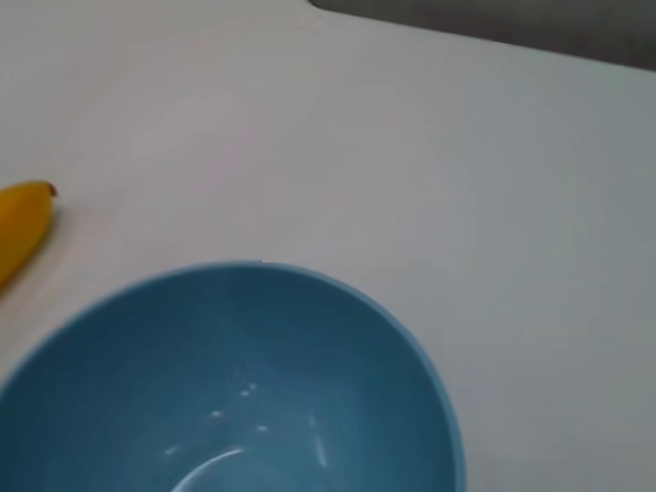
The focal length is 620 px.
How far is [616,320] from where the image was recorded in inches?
11.45

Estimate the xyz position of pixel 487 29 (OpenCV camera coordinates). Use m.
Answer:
(0.126, -0.181, 0.519)

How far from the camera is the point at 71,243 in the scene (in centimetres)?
35.4

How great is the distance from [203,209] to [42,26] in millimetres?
336

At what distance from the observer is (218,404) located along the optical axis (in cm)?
26.0

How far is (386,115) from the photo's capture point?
1.414ft

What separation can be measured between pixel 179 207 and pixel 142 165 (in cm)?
5.5

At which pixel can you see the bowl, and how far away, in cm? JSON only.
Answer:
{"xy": [237, 390], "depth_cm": 26.0}

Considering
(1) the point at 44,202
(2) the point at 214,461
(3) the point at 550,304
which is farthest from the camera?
(1) the point at 44,202

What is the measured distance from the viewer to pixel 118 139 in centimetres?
42.9

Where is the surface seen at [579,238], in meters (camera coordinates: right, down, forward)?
(0.130, -0.005, 0.332)

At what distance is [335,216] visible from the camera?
0.357 m

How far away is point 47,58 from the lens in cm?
52.5

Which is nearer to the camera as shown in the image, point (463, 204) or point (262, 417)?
point (262, 417)

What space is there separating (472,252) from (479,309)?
0.129 ft

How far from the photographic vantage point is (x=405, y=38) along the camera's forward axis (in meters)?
0.511

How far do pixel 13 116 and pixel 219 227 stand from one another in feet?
0.709

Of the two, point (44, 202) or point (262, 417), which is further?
point (44, 202)
